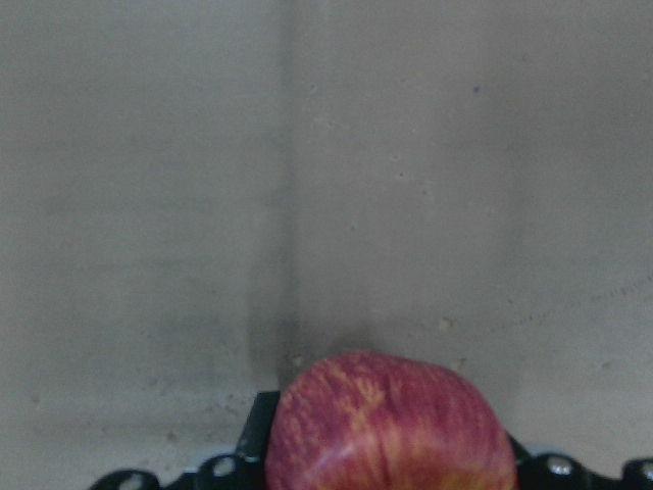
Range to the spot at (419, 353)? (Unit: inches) 6.2
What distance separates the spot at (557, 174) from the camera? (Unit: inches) 6.1
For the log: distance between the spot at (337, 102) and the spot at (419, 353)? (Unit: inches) 3.4
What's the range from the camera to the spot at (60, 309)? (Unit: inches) 6.1
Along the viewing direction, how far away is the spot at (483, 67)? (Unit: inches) 6.1
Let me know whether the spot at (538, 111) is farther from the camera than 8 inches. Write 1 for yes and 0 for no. 0
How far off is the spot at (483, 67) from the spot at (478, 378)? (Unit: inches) 4.0
